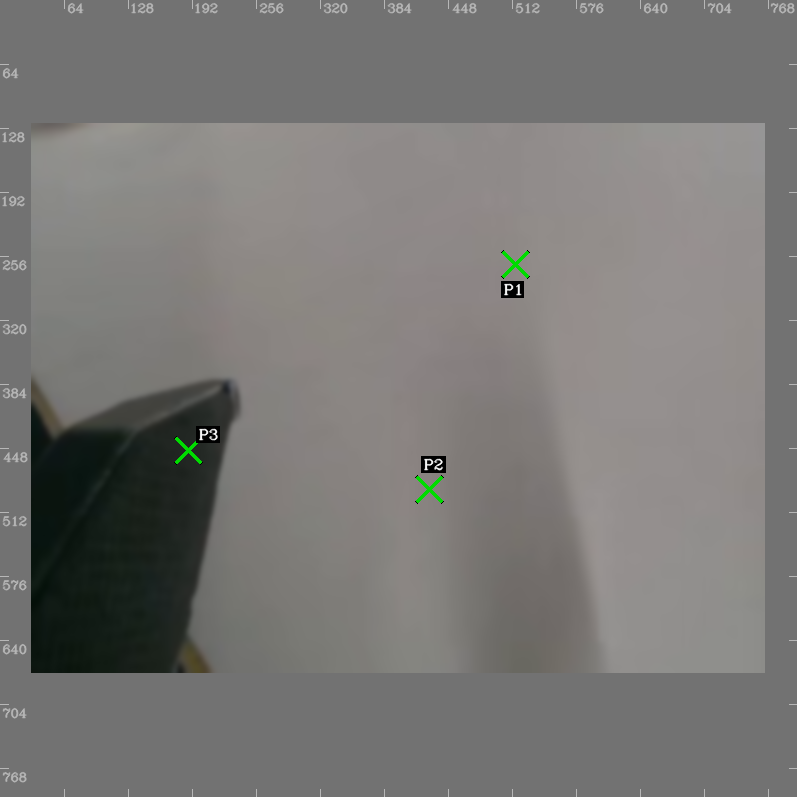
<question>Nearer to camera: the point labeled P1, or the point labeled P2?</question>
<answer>The point labeled P2.</answer>
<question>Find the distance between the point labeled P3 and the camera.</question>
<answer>87 millimeters.</answer>
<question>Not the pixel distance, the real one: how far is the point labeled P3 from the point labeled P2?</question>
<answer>73 millimeters.</answer>
